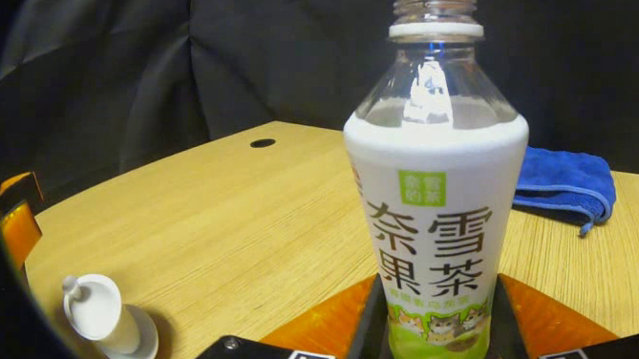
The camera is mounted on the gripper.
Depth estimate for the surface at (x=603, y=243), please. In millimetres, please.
194 millimetres
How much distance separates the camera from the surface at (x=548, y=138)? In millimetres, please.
353 millimetres
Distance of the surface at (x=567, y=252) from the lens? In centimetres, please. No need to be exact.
21 centimetres
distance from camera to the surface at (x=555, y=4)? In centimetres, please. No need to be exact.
25 centimetres
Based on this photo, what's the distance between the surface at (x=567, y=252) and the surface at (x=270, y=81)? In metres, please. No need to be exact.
0.67 metres
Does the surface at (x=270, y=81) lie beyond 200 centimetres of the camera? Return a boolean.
False
